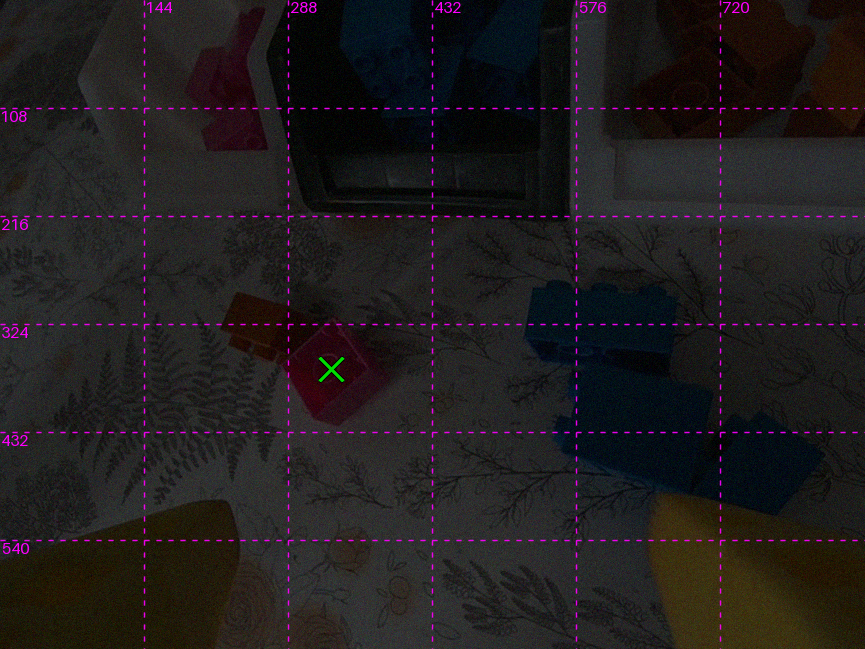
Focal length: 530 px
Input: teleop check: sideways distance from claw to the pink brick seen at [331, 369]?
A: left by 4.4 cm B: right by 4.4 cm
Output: A: left by 4.4 cm
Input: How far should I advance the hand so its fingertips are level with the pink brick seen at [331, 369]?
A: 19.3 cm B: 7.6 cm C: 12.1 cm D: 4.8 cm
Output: C: 12.1 cm
